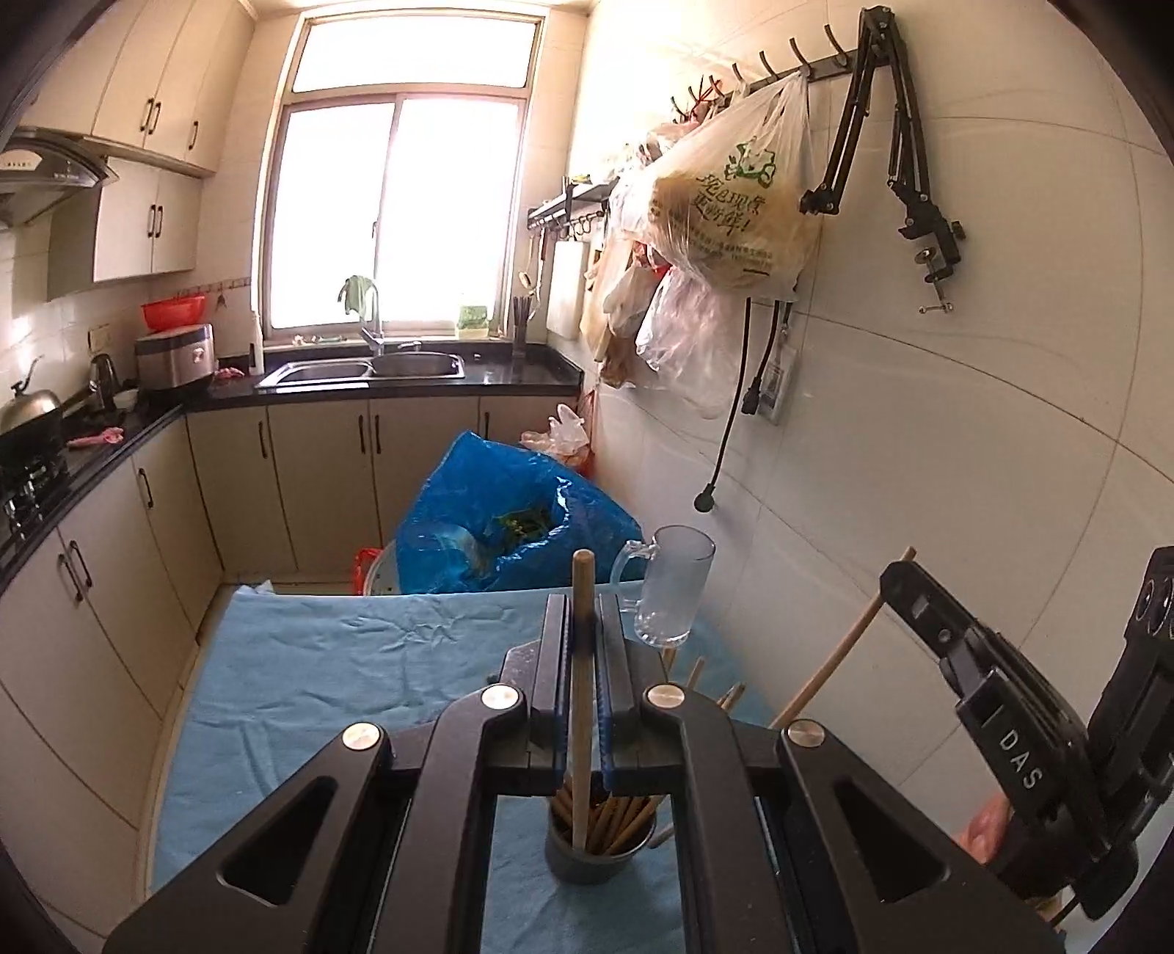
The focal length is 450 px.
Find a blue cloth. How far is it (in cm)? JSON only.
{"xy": [291, 671], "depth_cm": 43.1}
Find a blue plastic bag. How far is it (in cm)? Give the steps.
Location: (454, 544)
Edge pixels: (408, 514), (619, 505)
Size in pixels = sqrt((619 - 408)**2 + (514 - 505)**2) = 211 px
Actual size ~ 40.7 cm
Distance from the camera = focal length * actual size / size in pixels = 450 * 40.7 / 211 = 86.8 cm
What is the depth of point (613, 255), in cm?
101.6
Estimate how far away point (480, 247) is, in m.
1.742
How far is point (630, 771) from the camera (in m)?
0.064
